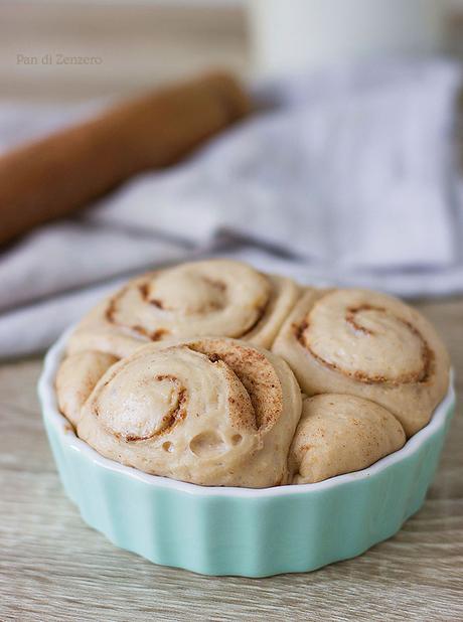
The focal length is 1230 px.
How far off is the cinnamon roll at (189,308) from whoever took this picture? It's 17.0 inches away.
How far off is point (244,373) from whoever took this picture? It's 15.6 inches away.
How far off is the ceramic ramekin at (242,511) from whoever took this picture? It's 14.9 inches away.
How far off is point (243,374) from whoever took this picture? It's 15.6 inches away.
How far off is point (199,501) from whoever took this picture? It's 14.8 inches away.
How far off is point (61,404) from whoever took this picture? It's 16.4 inches away.
